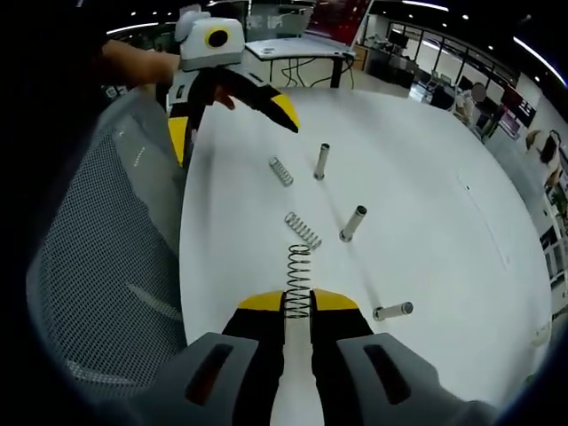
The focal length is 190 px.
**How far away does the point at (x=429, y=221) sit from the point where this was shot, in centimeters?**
24.4cm

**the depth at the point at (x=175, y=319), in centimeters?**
16.9cm

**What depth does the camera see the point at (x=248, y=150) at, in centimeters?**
31.3cm

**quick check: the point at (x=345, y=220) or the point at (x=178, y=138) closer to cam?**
the point at (x=178, y=138)

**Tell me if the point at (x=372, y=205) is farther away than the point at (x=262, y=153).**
no

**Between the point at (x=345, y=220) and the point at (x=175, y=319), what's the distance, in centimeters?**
25.4cm

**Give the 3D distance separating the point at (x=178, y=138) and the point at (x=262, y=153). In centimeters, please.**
17.8cm

